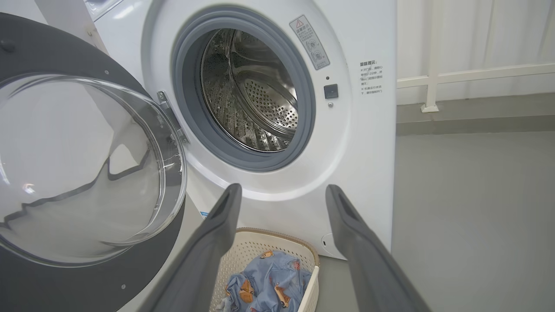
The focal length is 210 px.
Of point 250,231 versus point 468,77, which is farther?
point 468,77

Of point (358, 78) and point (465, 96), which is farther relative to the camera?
point (465, 96)

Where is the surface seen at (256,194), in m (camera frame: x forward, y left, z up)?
(0.547, 0.047, -0.097)

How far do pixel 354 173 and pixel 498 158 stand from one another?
2.437 feet

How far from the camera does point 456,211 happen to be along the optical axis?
59.2cm

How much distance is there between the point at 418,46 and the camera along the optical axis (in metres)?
0.888

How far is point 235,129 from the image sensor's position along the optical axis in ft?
2.328

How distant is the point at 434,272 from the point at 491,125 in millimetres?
799

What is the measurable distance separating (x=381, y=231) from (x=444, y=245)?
23.5 centimetres

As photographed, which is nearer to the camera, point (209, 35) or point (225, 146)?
point (209, 35)

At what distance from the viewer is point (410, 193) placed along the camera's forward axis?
2.288 ft

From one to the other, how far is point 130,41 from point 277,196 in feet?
1.522

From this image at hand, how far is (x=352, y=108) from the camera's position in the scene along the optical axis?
0.331 meters

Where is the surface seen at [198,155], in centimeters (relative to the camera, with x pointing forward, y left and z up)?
(56.3, 20.2, 0.2)

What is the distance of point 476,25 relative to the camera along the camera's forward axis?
0.785m

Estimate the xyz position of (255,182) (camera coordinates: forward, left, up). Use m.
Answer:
(0.538, 0.050, -0.066)

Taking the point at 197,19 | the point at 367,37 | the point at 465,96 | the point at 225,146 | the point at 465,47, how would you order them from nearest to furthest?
the point at 367,37
the point at 197,19
the point at 225,146
the point at 465,47
the point at 465,96

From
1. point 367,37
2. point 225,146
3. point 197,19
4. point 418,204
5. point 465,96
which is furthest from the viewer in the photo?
point 465,96

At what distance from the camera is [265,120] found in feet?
2.554

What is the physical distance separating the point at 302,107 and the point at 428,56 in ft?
2.849

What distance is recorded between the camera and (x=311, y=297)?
384 millimetres

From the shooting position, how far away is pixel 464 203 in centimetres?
61.0

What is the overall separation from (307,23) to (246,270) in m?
0.529
